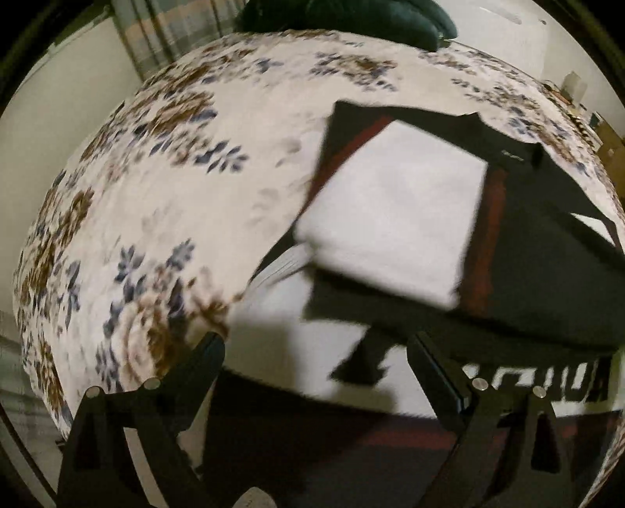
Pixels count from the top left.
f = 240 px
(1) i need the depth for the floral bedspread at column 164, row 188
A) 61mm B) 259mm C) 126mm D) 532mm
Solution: B)
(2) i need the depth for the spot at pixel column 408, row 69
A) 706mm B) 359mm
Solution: B)
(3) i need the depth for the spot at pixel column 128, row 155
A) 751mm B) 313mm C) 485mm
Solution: B)
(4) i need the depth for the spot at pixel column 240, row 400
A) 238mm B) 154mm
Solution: B)
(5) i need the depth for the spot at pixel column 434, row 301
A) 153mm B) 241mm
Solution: A)
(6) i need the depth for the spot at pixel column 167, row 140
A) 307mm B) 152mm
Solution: A)
